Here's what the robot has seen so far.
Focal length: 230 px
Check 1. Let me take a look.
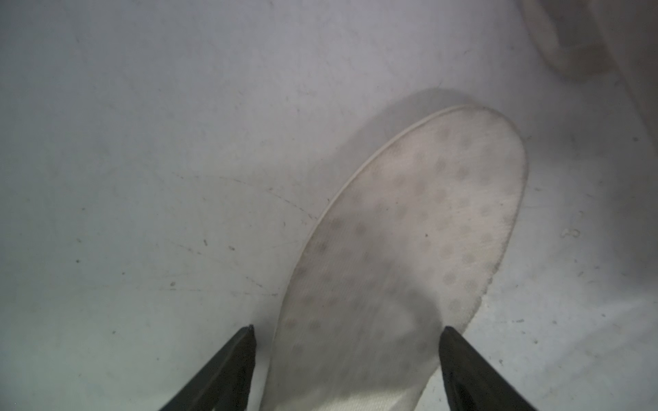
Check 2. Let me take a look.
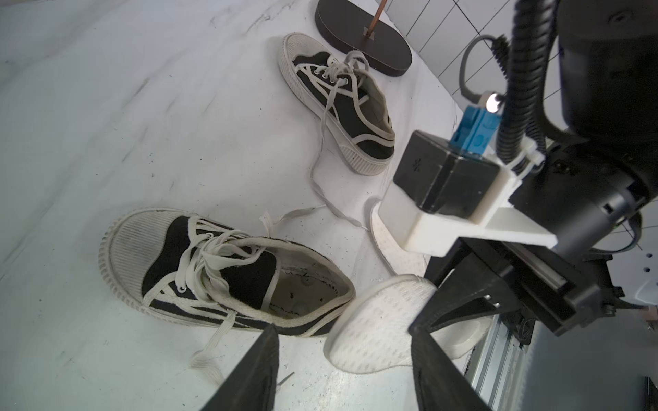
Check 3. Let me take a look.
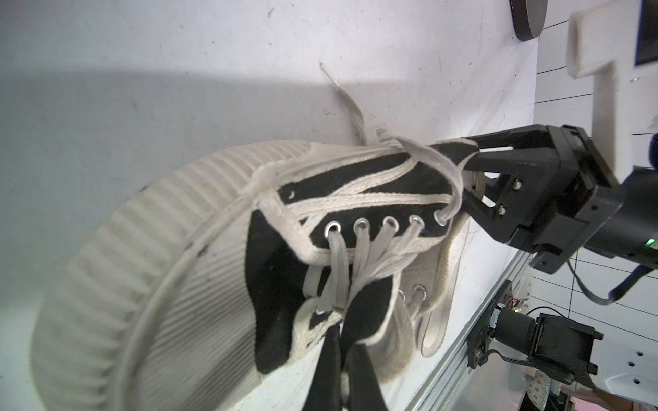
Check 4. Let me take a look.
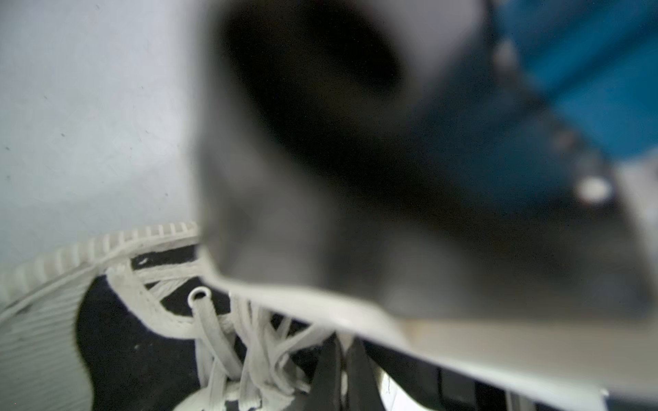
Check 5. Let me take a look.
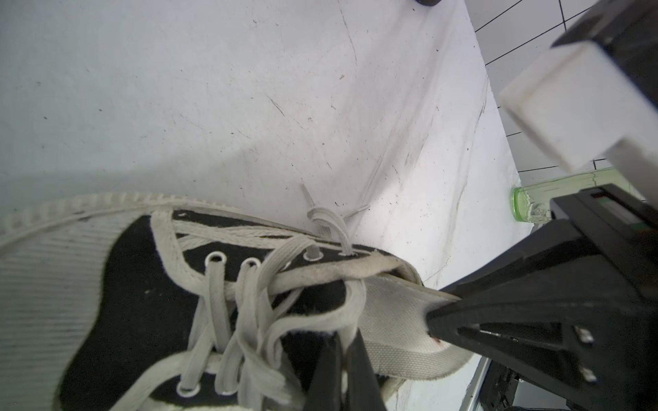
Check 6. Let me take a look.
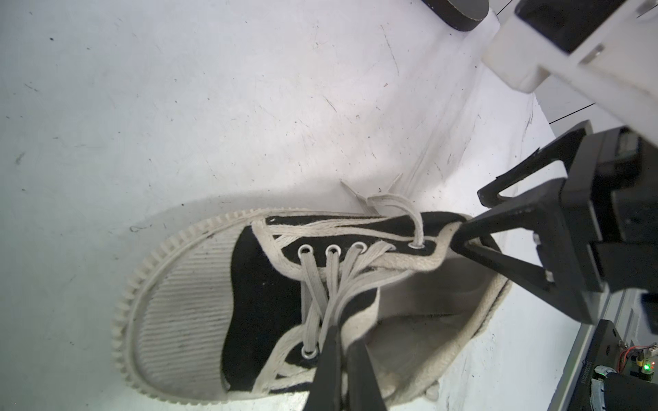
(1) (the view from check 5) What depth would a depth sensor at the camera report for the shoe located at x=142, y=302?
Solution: 0.09m.
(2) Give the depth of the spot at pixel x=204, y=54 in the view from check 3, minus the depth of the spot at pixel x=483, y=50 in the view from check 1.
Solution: 0.03m.
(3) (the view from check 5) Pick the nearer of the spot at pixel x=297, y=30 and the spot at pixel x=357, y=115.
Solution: The spot at pixel x=297, y=30.
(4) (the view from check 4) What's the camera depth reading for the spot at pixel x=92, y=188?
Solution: 0.13m.
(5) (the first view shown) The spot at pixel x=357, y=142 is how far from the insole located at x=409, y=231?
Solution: 0.04m.
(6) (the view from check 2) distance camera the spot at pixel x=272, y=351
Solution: 0.08m.
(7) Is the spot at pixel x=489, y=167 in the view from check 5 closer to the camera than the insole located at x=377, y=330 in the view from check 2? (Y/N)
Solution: N.
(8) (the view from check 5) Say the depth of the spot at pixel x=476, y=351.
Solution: 0.12m.
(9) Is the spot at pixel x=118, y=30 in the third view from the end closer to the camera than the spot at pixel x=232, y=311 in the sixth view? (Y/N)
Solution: N.
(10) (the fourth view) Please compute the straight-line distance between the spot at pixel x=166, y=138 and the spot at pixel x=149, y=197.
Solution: 0.04m.
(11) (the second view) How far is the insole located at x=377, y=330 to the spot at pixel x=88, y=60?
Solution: 0.40m.
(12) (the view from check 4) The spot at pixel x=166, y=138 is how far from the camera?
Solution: 0.15m.
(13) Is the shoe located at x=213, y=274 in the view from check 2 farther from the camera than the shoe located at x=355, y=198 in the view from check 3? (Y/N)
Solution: Y.
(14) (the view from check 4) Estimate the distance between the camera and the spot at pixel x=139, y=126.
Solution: 0.14m.
